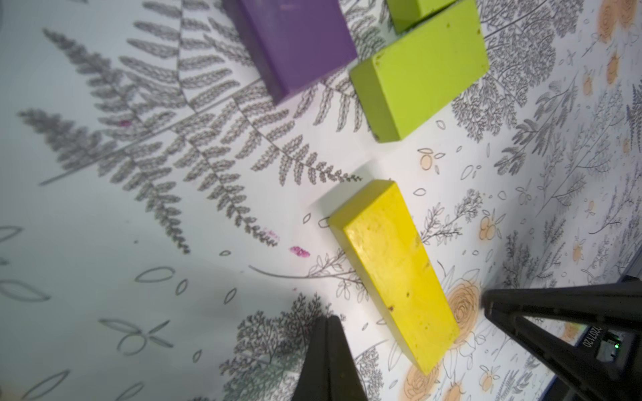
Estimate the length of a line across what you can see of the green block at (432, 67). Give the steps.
Actual size ≈ 6.1 cm
Endpoints: (364, 111), (482, 36)
Size in pixels = √((482 − 364)² + (111 − 36)²) = 140 px
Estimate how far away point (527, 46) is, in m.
0.135
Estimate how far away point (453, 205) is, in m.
0.123
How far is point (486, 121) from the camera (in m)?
0.127
